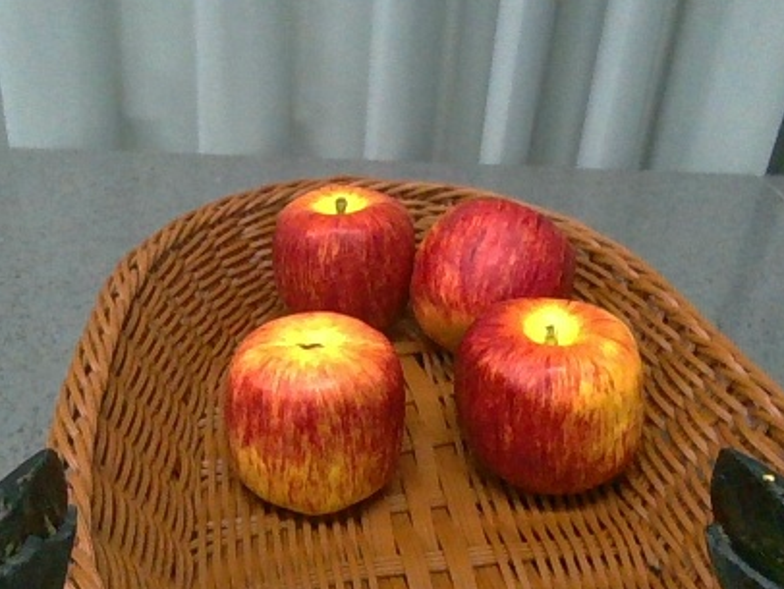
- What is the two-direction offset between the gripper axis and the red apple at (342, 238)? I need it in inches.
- Right 0.3 inches, down 3.0 inches.
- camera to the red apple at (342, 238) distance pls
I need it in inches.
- 13.3 inches.
